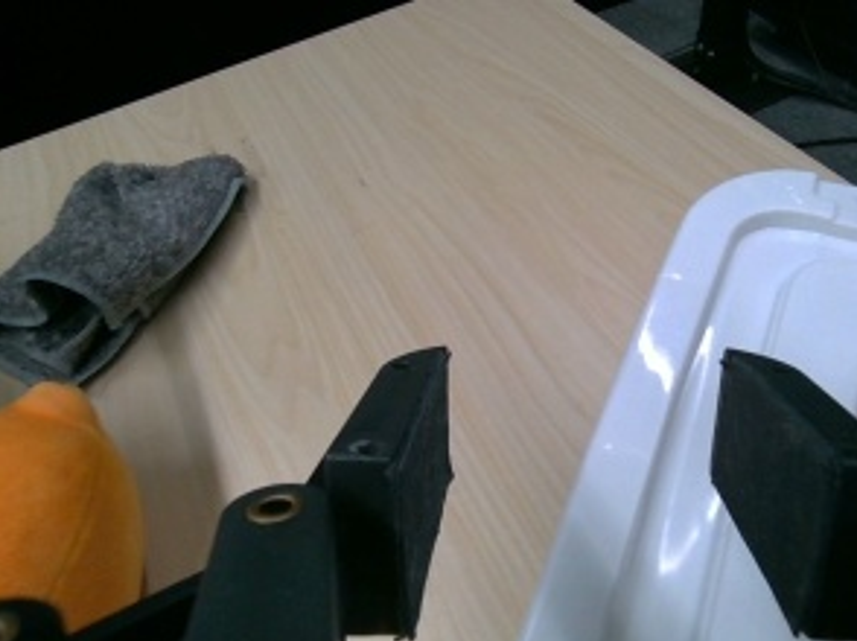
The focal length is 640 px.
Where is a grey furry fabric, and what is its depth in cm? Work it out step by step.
Location: (59, 313)
Endpoints: (7, 369), (190, 162)
Size in pixels = √((190 - 7)² + (369 - 162)²) = 276 px
Physical size ≈ 16.9 cm
Distance = focal length × physical size / size in pixels = 640 × 16.9 / 276 = 39.2 cm
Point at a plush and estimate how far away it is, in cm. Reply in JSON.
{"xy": [21, 499], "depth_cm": 21.6}
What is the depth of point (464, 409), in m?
0.325
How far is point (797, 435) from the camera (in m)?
0.078
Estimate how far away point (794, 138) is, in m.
1.488
